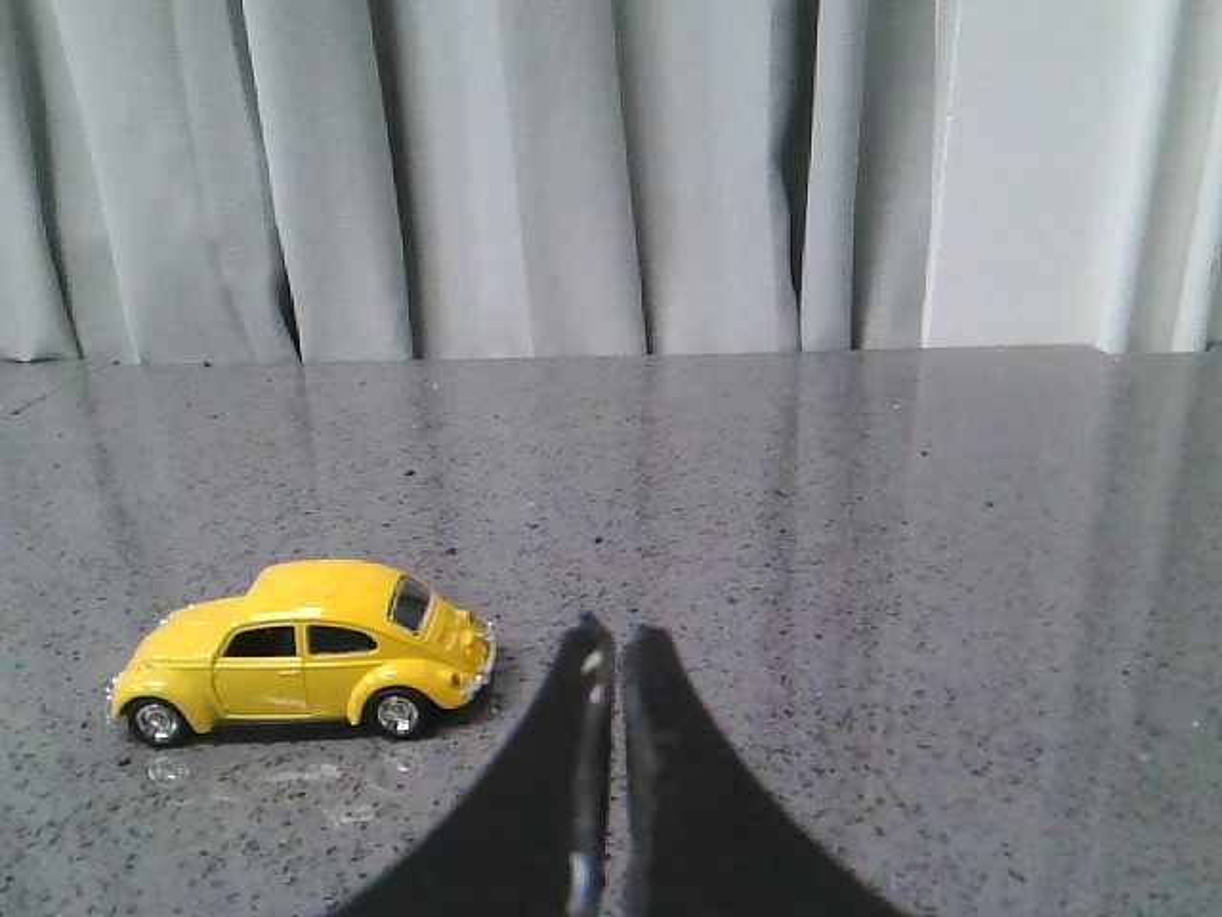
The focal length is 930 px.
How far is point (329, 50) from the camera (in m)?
0.59
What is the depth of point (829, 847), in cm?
22.8
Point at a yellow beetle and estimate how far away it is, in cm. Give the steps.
Position in the image: (350, 640)
Endpoints: (132, 656), (495, 645)
Span in pixels = √((495 − 132)² + (656 − 645)²) = 363 px
True span ≈ 10.4 cm
Depth = focal length × true span / span in pixels = 930 × 10.4 / 363 = 26.6 cm
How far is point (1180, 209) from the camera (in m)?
0.59
